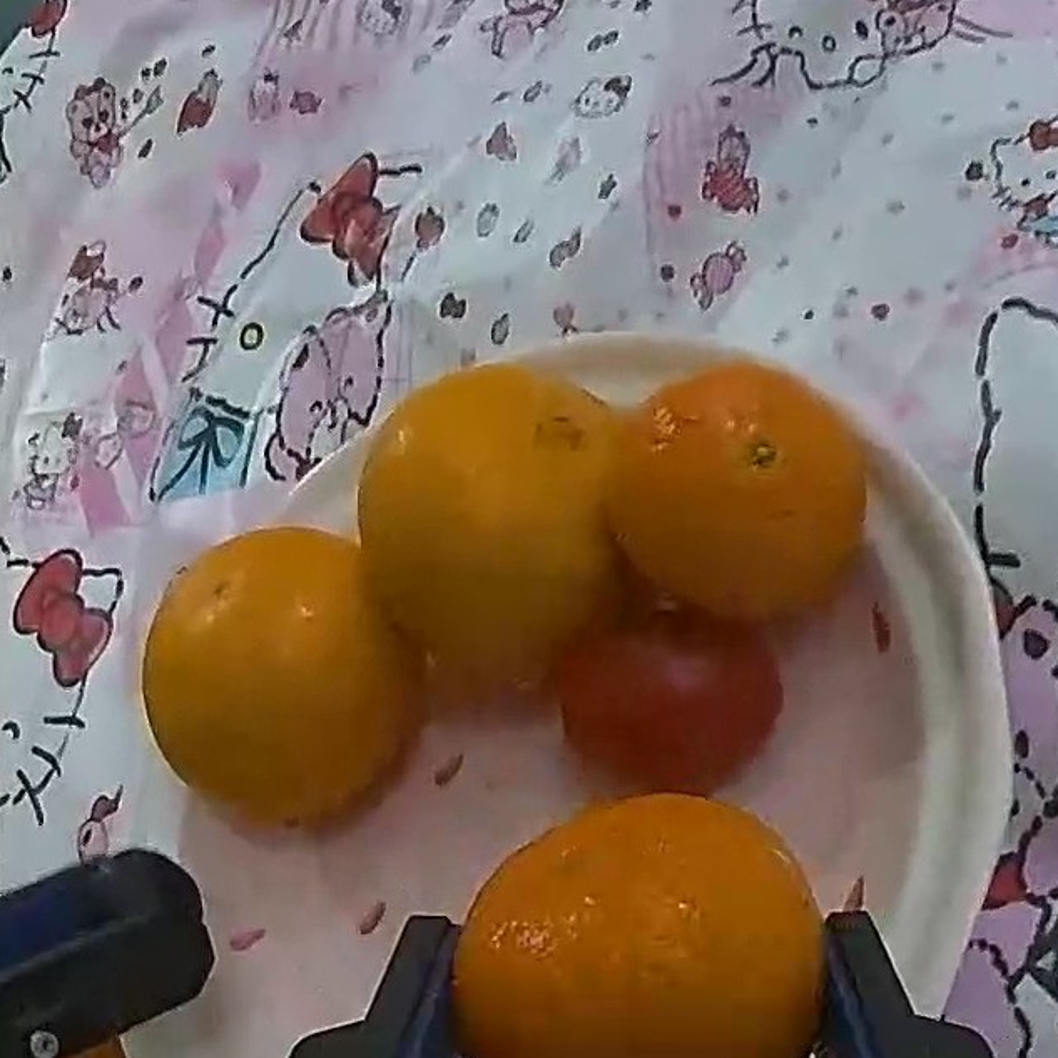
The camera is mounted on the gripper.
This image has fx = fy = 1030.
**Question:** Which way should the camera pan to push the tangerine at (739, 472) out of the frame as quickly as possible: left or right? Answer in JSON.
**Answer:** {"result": "left"}

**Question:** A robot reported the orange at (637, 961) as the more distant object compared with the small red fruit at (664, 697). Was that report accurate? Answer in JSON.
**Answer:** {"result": "no"}

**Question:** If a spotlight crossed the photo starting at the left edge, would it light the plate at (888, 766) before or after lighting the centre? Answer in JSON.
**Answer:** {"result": "after"}

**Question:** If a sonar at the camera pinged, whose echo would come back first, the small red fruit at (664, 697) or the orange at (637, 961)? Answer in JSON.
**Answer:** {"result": "the orange"}

